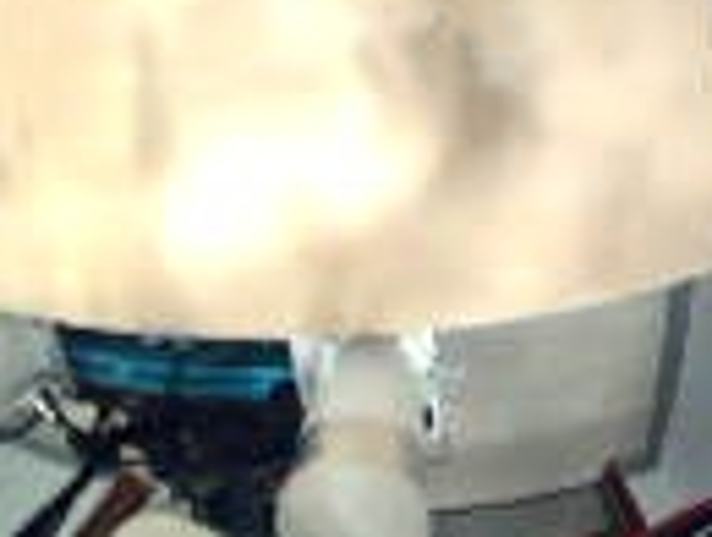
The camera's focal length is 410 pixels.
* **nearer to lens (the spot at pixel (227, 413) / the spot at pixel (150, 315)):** the spot at pixel (150, 315)
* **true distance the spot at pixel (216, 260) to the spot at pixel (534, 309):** 26.8 cm
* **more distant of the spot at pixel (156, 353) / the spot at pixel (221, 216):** the spot at pixel (156, 353)
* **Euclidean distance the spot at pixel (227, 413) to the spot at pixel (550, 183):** 41.6 cm
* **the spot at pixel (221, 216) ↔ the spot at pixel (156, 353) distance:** 22.9 cm
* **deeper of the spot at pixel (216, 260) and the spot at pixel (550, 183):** the spot at pixel (216, 260)
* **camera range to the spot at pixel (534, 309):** 34.2 cm
